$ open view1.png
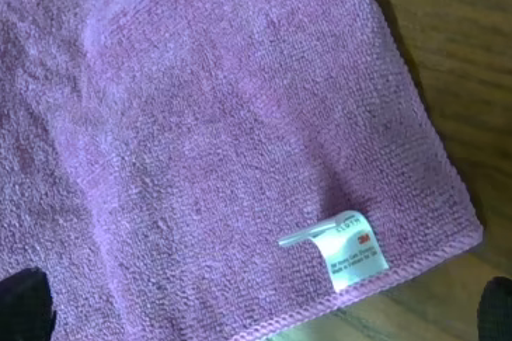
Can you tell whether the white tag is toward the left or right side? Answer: Right.
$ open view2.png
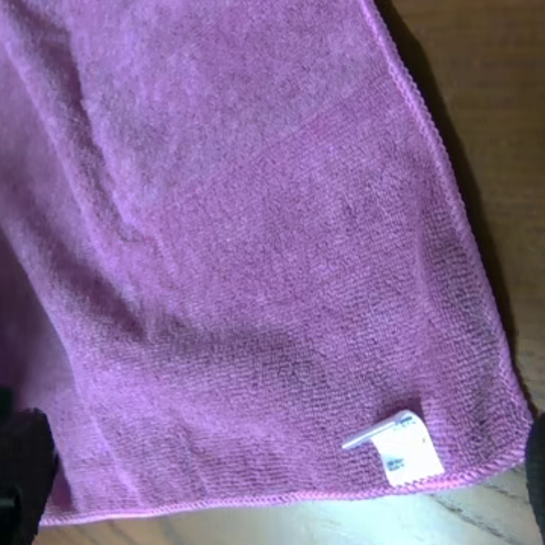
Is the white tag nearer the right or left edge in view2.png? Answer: Right.
